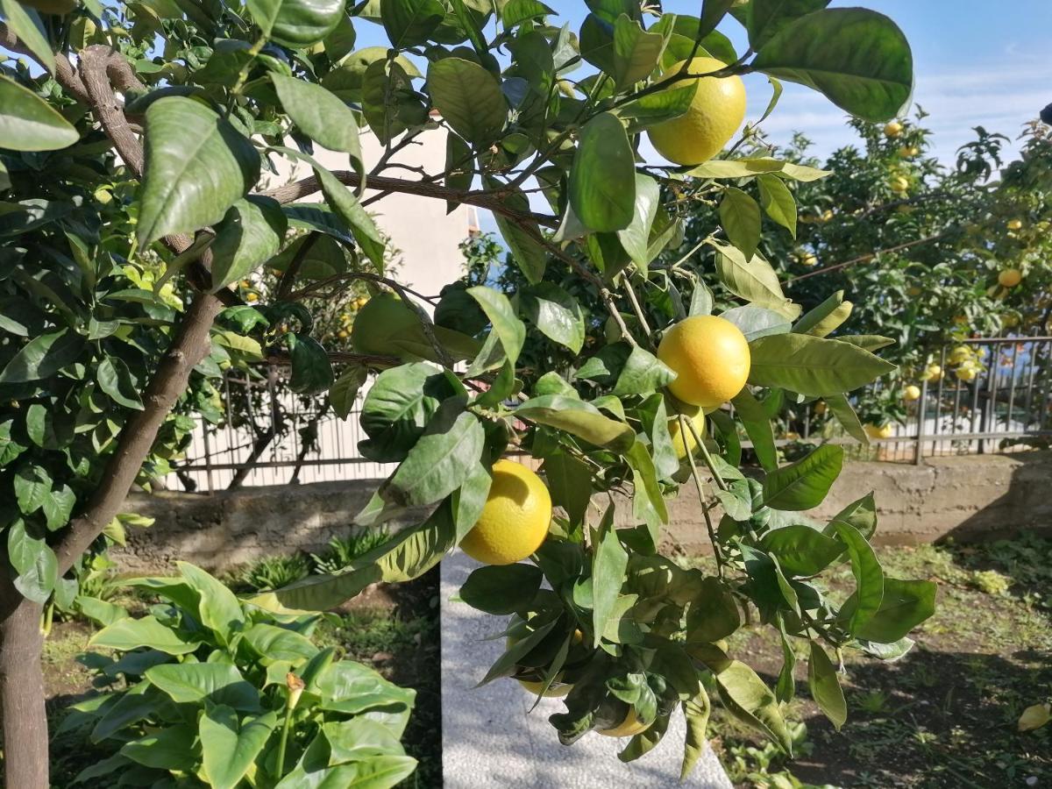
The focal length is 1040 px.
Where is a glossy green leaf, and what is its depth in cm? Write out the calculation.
Pixel: (845, 61)
Edges: (767, 42), (912, 80)
Apparent size = sqrt((912 - 767)**2 + (80 - 42)**2) = 150 px
Physical size ~ 9.5 cm
Distance from the camera = focal length * physical size / apparent size = 1040 * 9.5 / 150 = 65.9 cm
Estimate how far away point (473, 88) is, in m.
0.857
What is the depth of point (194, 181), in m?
0.589
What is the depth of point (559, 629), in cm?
88.5
